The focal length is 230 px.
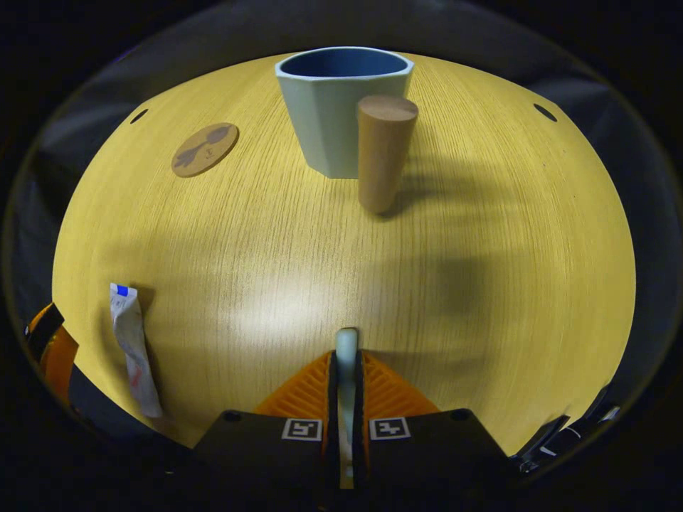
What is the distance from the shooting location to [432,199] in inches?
6.05

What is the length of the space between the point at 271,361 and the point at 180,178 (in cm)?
21.0

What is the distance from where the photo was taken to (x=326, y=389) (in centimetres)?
9.2

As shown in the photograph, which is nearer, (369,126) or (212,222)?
(369,126)

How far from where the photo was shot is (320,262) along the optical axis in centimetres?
14.9

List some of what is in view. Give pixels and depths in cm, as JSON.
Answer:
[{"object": "faceted pale-green cup", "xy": [341, 114], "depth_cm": 9.8}, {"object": "pale toothbrush", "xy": [346, 348], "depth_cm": 12.8}]

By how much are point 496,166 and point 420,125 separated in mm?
82

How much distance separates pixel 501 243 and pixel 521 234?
26 mm

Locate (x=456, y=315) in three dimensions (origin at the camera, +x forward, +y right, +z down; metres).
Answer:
(0.133, 0.076, 0.044)

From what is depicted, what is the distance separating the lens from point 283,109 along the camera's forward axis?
191mm

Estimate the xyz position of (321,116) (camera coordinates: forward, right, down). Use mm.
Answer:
(104, -11, -87)

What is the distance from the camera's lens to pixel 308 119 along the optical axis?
0.109 meters

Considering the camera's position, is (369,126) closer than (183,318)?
Yes

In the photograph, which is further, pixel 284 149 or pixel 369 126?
pixel 284 149

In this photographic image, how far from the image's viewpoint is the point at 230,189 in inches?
6.58

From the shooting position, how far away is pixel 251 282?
0.148 m

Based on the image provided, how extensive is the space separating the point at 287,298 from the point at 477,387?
6.21 inches

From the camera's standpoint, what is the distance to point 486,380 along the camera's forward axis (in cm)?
11.9
